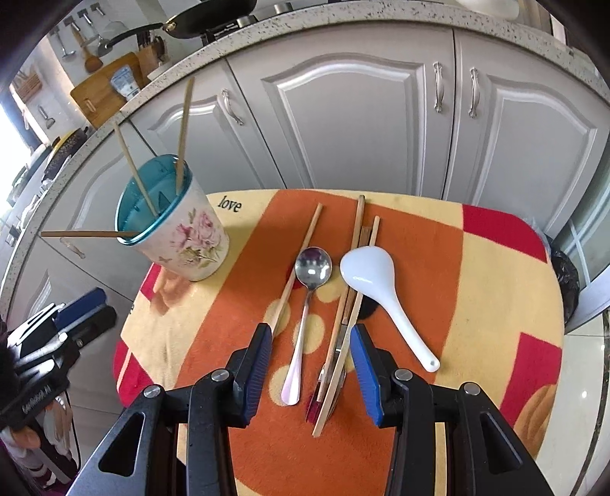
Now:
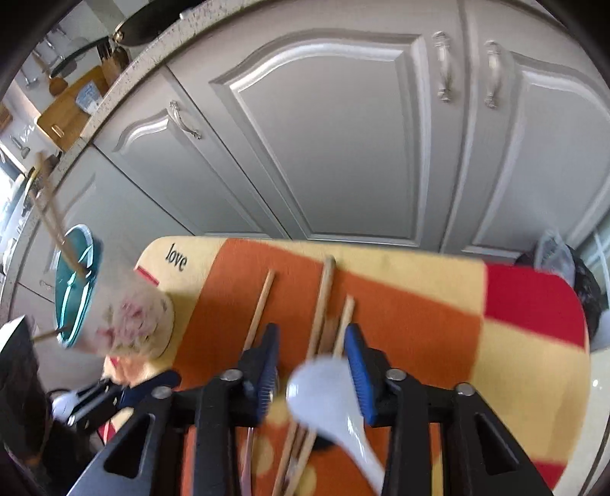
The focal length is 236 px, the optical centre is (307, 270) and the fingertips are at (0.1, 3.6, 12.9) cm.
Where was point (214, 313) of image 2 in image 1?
[271, 235]
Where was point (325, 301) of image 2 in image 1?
[360, 219]
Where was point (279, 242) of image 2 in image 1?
[322, 190]
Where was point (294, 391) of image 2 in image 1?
[346, 264]
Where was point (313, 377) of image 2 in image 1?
[359, 255]
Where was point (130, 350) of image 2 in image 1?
[194, 256]
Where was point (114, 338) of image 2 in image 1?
[188, 238]
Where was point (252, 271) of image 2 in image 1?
[303, 207]
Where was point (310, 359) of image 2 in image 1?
[354, 249]
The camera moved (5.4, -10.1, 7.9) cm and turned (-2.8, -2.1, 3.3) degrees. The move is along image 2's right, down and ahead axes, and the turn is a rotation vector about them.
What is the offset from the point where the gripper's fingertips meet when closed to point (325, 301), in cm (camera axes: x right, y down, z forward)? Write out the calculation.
In image 1: (360, 219)
Lens distortion: small
With the camera's turn undone = (360, 219) rotated by (2.8, 2.1, -3.3) degrees = (366, 203)
Shift in y = 203 - 301 = -98 px
Pixels from centre = 203 - 270 = -67 px
Depth = (focal length * move down - pixels from centre * move ahead) / shift = (236 * (-10.1) - (-67) * 7.9) / (-98) = (-2383.6 - (-529.3)) / (-98) = -1854.3 / (-98) = 18.9 cm
Right of the camera = (x - centre x) * depth / focal length = (325 - 307) * 18.9 / 236 = 1.4 cm
Down from the camera = (y - centre y) * depth / focal length = (301 - 270) * 18.9 / 236 = 2.5 cm
Offset = (right, down, depth) - fingertips = (1.4, 2.5, 18.9) - (0.1, 3.6, 12.9) = (1.3, -1.1, 6.0) cm
Between the fingers? no
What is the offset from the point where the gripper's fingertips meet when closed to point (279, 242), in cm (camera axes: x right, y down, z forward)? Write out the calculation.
In image 1: (322, 190)
Lens distortion: too large to triangulate
Estimated depth ≈ 22.7 cm
Right of the camera = (x - centre x) * depth / focal length = (279 - 307) * 22.7 / 236 = -2.7 cm
Down from the camera = (y - centre y) * depth / focal length = (242 - 270) * 22.7 / 236 = -2.7 cm
Offset = (right, down, depth) - fingertips = (-2.7, -2.7, 22.7) - (0.1, 3.6, 12.9) = (-2.8, -6.3, 9.8) cm
Between the fingers? no
